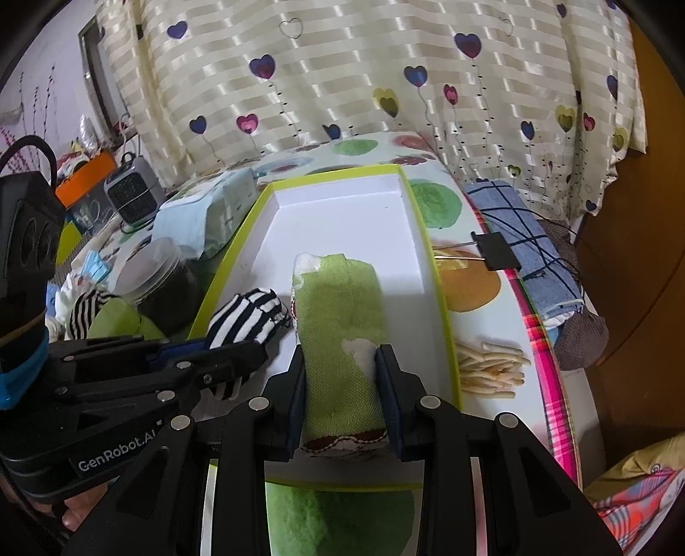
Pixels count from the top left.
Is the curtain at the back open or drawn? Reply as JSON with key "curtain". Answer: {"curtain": "drawn"}
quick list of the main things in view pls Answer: gripper, shallow tray, cloths, printed tablecloth, curtain, jar
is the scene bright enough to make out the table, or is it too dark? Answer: bright enough
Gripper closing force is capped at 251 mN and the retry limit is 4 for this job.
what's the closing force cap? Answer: 251 mN
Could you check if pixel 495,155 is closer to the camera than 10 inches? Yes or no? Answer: no
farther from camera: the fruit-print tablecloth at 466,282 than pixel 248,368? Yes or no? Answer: yes
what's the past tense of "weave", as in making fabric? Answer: wove
